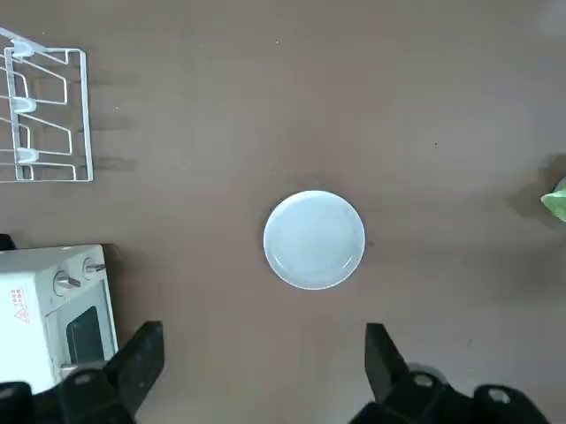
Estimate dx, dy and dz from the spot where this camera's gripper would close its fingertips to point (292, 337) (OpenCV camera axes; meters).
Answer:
(0.024, 0.189, 0.522)

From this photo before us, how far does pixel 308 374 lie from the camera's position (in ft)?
2.264

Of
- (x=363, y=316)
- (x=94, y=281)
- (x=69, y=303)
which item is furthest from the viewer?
(x=363, y=316)

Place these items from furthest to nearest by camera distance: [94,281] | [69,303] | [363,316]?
[363,316], [94,281], [69,303]

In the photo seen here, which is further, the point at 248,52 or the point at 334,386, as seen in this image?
the point at 334,386

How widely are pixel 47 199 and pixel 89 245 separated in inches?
4.53

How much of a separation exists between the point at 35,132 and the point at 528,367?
41.53 inches

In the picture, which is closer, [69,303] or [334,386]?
[69,303]

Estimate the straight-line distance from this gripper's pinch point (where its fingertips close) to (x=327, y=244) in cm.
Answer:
49.5

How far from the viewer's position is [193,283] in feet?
2.176

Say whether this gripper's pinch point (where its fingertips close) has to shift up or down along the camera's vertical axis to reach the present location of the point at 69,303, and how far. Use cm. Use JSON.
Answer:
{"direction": "down", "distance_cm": 8.2}

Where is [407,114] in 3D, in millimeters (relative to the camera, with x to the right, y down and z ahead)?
(221, -185, 616)

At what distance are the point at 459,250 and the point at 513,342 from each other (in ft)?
0.738

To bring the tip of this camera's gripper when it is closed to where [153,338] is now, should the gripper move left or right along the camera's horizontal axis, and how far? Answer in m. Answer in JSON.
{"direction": "left", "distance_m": 0.042}

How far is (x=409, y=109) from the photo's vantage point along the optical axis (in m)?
0.615

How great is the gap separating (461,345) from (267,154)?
53.8 centimetres

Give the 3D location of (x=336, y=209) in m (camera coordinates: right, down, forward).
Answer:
(0.095, -0.013, 0.631)

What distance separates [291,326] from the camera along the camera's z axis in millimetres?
675

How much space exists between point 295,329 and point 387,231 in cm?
26.2

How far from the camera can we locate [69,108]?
0.616 m

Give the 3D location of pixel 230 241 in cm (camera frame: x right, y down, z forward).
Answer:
(-10.2, 4.7, 65.1)

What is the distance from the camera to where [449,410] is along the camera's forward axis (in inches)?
3.58

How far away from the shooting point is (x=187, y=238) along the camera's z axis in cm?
65.0

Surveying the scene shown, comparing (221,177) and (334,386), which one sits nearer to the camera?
(221,177)

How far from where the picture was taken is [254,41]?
1.968 ft

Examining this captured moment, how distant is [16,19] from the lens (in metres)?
0.596

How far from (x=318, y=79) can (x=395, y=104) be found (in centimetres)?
14.6
